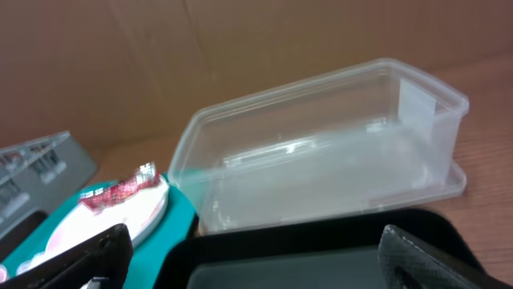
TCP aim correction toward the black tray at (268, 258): right: 1 inch and down: 6 inches
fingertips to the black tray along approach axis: 5 inches
